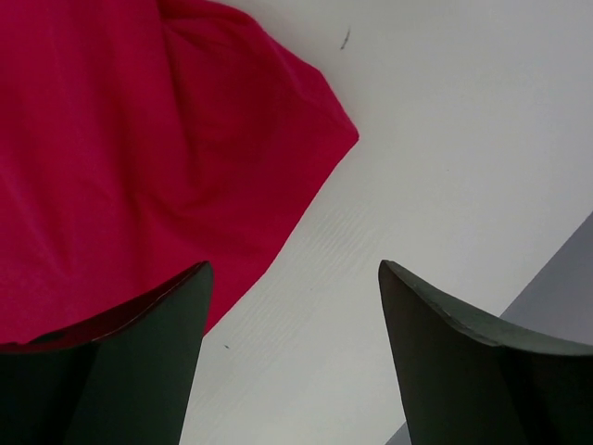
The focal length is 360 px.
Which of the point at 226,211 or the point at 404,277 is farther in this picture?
the point at 226,211

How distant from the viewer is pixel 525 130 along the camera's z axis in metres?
0.291

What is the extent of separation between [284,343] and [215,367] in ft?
0.195

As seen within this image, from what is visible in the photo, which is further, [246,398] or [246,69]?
[246,398]

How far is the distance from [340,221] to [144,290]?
0.149 m

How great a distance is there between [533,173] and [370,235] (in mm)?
156

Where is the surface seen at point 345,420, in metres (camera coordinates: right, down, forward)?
(0.047, 0.189, 0.352)

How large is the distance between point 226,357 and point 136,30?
23.4 cm

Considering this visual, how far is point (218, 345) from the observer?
0.286 metres

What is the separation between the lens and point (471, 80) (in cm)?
26.4

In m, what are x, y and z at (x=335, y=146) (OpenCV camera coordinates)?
(0.026, -0.054, 0.242)

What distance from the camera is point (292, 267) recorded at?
0.280 m

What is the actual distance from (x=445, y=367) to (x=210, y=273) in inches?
3.99

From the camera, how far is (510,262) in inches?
13.28

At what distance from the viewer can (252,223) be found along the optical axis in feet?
0.834

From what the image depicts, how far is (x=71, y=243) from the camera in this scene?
0.746 ft

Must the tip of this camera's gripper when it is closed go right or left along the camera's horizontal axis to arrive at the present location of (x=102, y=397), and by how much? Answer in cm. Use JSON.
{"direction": "left", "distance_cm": 3.6}

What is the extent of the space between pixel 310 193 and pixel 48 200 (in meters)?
0.165

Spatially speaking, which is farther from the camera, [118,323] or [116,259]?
[116,259]

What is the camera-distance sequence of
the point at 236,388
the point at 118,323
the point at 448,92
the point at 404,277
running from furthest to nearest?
the point at 236,388 → the point at 448,92 → the point at 404,277 → the point at 118,323

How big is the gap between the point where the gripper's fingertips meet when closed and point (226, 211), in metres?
0.110

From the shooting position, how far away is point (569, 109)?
0.969 ft

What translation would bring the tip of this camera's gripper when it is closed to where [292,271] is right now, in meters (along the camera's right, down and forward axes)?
(-0.003, 0.016, 0.131)

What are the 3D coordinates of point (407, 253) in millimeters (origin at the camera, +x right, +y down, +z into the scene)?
(92, 22, 303)

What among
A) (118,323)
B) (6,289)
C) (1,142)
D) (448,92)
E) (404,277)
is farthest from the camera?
(448,92)

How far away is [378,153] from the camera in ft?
0.872

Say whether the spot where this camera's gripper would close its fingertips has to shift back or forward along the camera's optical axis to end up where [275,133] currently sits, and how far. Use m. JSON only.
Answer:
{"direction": "forward", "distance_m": 0.077}
